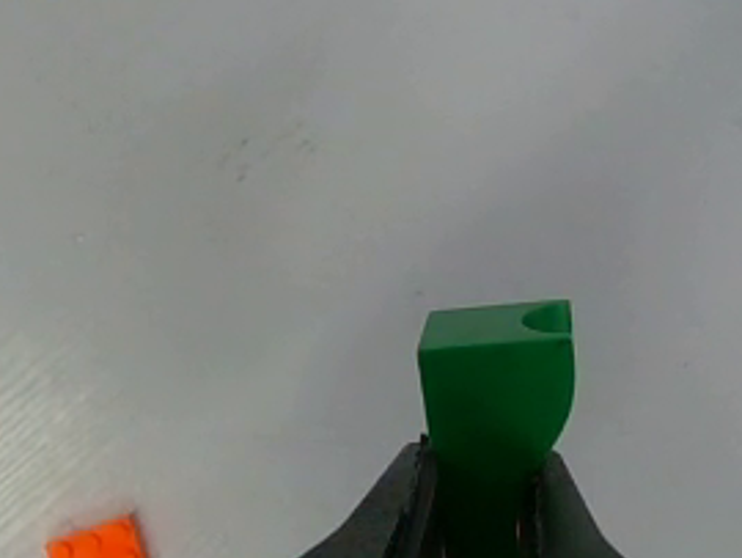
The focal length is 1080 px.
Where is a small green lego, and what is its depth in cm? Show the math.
Location: (496, 366)
Edge pixels: (431, 445), (560, 433)
Apparent size = sqrt((560 - 431)**2 + (445 - 433)**2) = 130 px
Real size ~ 1.6 cm
Depth = focal length * real size / apparent size = 1080 * 1.6 / 130 = 13.3 cm
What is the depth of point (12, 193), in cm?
31.1
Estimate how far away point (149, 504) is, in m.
0.318
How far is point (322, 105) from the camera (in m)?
0.340
